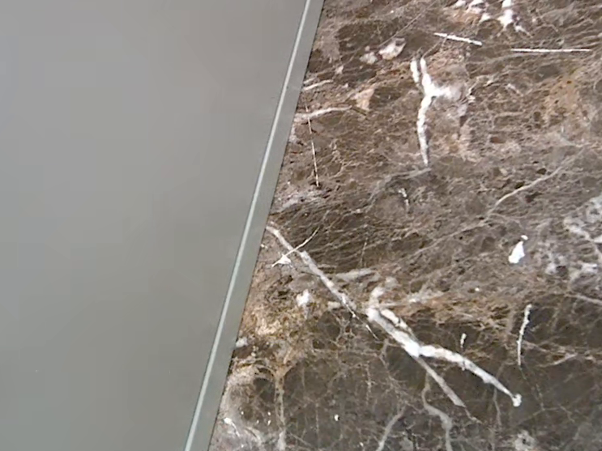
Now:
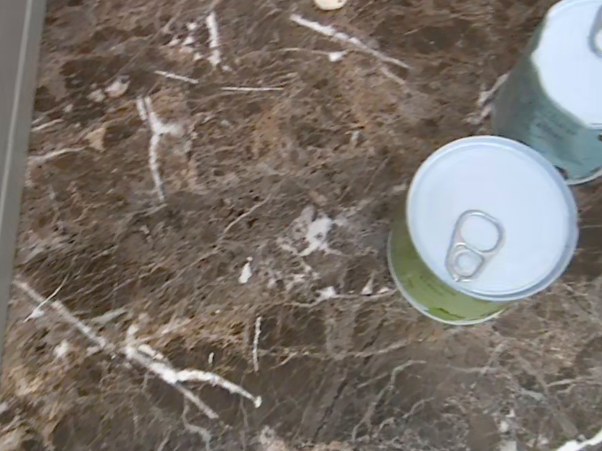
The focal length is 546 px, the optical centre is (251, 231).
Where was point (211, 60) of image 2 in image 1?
[502, 20]
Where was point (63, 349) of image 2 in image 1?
[304, 298]
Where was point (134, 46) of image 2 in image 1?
[415, 9]
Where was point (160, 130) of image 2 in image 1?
[433, 93]
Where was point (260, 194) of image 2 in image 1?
[547, 167]
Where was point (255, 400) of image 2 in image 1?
[514, 398]
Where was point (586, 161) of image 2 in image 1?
out of view
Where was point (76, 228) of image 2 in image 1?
[332, 184]
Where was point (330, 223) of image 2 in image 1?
out of view
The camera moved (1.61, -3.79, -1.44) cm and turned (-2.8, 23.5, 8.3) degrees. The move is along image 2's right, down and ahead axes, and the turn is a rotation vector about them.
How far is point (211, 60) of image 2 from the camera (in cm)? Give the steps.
Same point in image 1: (502, 20)
Lens distortion: small, but non-square pixels can throw off triangulation
Depth by eye ≈ 36.2 cm
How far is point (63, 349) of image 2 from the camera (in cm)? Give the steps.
Same point in image 1: (304, 298)
Lens distortion: small, but non-square pixels can throw off triangulation
Depth by eye ≈ 31.5 cm
